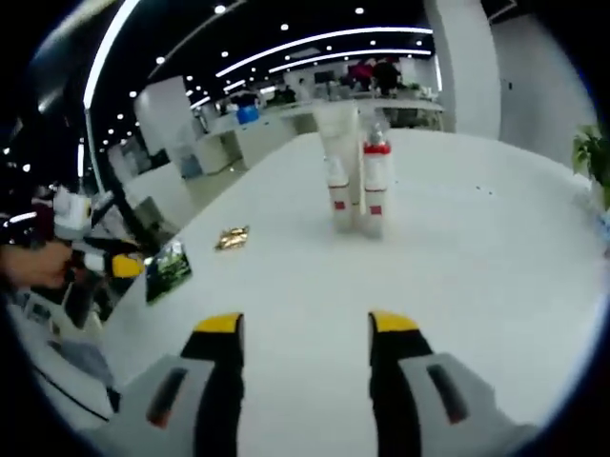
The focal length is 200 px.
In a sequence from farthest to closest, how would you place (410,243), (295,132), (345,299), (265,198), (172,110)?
(172,110)
(295,132)
(265,198)
(410,243)
(345,299)

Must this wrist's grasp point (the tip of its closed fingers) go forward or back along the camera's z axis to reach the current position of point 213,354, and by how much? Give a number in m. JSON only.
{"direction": "back", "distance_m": 0.066}

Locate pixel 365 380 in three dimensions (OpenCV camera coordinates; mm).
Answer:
(56, 146, 140)

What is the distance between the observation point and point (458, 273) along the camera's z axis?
19.8 cm

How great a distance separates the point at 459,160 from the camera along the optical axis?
1.451 ft

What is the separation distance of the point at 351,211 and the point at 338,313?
14.7cm

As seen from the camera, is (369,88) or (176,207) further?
(369,88)

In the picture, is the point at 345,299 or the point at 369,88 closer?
the point at 345,299

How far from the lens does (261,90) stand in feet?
14.66

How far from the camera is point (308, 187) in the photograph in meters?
0.47

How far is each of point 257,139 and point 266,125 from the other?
0.28 meters

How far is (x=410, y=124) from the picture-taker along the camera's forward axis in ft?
8.39

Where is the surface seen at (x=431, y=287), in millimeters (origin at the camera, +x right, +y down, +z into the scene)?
(151, 74, 199)

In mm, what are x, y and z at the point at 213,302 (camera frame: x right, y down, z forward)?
(-132, 110, 250)

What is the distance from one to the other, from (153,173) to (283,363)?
2008mm

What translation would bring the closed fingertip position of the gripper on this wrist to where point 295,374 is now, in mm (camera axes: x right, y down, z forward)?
(-21, 93, 31)

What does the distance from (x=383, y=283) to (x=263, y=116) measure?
127.65 inches

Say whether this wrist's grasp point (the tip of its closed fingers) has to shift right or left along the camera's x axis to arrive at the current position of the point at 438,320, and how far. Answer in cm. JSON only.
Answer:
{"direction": "right", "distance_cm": 13.4}

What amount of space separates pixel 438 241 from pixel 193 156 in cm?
425.5

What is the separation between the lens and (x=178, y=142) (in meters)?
3.27

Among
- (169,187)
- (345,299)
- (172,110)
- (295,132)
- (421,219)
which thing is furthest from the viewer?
(172,110)

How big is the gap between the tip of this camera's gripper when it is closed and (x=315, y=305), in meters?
0.10

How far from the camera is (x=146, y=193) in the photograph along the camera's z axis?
134.9 cm

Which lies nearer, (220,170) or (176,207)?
(176,207)

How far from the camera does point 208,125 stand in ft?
9.95

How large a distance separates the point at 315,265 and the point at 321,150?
52.0cm

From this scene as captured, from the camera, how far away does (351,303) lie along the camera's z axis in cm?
21.4
